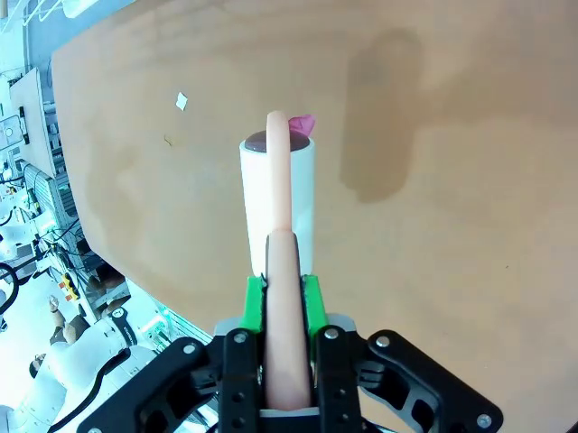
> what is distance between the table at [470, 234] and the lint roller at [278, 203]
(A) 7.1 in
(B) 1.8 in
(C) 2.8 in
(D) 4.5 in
A
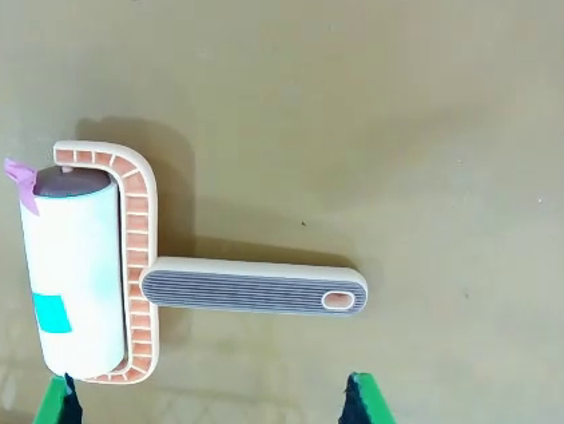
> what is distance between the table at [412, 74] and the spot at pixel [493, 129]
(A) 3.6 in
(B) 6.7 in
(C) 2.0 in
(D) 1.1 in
C
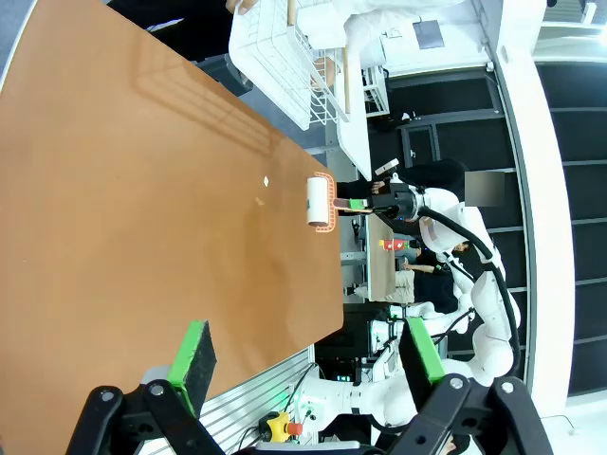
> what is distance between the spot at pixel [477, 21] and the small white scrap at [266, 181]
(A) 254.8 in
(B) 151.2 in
B
